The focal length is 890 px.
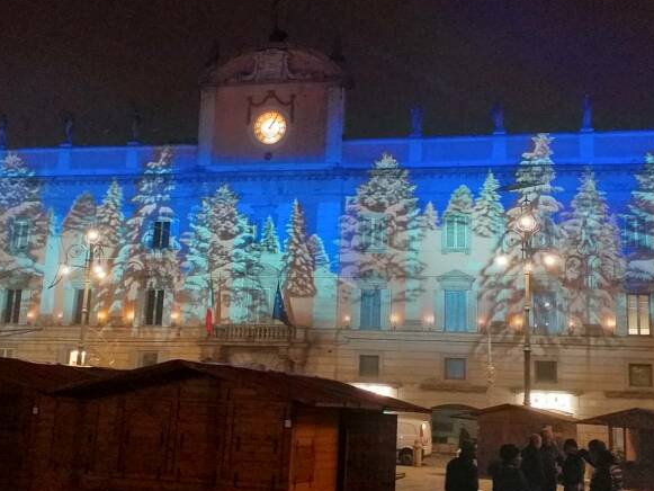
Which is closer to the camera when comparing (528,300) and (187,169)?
(528,300)

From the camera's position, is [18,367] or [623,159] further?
[623,159]

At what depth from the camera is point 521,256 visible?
40201mm

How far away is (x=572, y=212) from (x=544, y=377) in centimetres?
760

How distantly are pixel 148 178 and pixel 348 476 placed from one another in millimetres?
30447

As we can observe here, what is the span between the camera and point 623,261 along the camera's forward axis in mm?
39884

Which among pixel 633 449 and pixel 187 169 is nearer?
pixel 633 449

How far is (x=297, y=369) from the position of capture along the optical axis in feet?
140

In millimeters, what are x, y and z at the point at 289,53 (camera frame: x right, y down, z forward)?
(-1931, -9980, 45691)

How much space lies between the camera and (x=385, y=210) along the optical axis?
140 ft

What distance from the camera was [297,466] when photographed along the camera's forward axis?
633 inches

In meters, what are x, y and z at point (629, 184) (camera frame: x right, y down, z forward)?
(13.88, -2.83, 40.67)

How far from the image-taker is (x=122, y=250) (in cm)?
4539

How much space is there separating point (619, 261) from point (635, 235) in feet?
4.76

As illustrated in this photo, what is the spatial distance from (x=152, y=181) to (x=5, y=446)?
95.0 feet

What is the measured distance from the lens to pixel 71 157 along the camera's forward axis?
48362 millimetres

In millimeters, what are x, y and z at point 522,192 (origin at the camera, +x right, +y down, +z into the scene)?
(9089, -2496, 41174)

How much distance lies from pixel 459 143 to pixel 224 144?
12.1 meters

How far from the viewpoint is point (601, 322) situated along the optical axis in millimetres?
39961

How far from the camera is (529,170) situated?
41.3 metres

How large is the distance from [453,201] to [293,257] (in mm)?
8105

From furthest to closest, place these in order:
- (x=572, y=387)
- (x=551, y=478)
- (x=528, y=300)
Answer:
1. (x=572, y=387)
2. (x=528, y=300)
3. (x=551, y=478)

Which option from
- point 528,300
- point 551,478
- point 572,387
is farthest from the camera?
point 572,387
